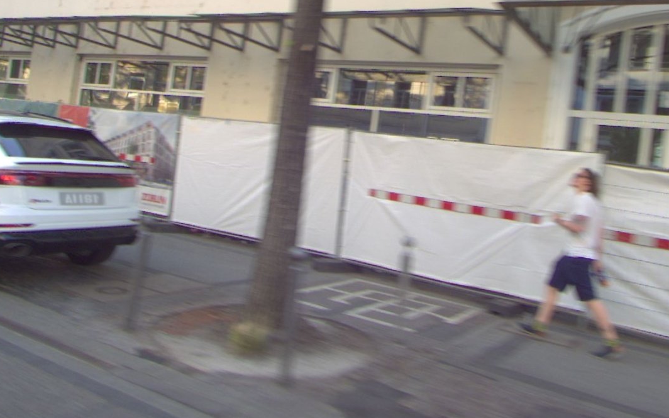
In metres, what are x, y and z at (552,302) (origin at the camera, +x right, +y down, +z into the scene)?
(2.32, 0.95, 6.61)

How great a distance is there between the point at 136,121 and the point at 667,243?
8.84m

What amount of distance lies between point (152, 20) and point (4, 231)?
5503 millimetres

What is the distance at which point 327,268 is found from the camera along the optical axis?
892 centimetres

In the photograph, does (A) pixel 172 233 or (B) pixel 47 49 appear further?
(B) pixel 47 49

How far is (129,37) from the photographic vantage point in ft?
37.7

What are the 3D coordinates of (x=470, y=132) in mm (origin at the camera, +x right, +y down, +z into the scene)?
(5025, -2736, 22631)

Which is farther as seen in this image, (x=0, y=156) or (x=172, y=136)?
(x=172, y=136)

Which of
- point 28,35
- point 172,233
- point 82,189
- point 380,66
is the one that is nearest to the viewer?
point 82,189

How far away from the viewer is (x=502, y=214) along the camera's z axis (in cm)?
763

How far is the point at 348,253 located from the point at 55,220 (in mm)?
4117

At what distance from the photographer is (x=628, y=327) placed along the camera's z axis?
6986 mm

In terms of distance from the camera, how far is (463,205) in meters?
7.91

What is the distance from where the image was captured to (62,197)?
20.3 feet

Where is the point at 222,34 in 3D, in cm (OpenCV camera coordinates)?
(-208, -311, 1137)

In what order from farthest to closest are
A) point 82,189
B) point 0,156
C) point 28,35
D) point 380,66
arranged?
point 28,35 > point 380,66 > point 82,189 > point 0,156

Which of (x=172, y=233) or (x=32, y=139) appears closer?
(x=32, y=139)

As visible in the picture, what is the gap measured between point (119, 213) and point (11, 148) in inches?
49.0

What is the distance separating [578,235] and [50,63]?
484 inches

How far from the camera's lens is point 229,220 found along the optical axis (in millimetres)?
10183

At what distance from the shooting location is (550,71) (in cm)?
823

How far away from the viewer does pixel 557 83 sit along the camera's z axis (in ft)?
26.9

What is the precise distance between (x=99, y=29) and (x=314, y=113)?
7.23m
